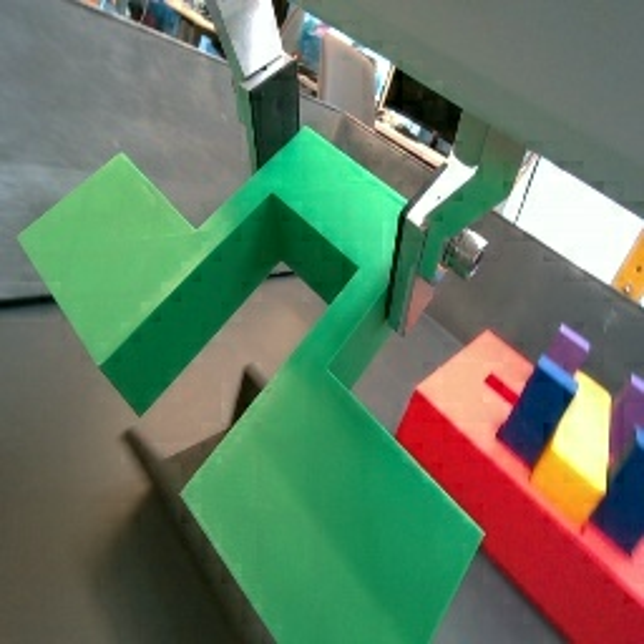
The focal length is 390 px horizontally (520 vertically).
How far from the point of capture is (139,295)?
13.0 centimetres

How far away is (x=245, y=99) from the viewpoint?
0.139m

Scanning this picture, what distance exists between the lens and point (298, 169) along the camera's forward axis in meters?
0.149

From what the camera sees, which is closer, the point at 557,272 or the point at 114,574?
the point at 114,574

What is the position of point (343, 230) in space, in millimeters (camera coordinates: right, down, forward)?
(10, -24, 135)

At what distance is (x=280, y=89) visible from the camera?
0.144 metres

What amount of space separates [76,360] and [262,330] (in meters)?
0.171

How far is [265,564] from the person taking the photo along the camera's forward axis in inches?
3.65

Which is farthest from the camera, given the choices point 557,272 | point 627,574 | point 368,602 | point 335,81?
point 335,81

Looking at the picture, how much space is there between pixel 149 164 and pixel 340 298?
32.6 centimetres

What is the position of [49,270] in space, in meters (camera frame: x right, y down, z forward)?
(-0.093, -0.013, 0.136)

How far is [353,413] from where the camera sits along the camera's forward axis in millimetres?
108

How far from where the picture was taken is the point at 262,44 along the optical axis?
0.449 feet

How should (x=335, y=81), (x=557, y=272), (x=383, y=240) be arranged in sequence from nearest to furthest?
1. (x=383, y=240)
2. (x=557, y=272)
3. (x=335, y=81)

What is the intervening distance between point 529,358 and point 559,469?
0.949ft

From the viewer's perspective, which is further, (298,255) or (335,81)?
(335,81)

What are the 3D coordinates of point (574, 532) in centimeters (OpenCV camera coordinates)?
(17.8, 10.8, 26.6)

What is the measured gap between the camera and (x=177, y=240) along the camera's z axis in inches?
5.47

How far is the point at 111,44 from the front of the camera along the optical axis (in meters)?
0.367

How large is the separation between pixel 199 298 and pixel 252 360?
218 millimetres

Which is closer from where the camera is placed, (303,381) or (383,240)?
(303,381)

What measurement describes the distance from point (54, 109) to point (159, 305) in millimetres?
284
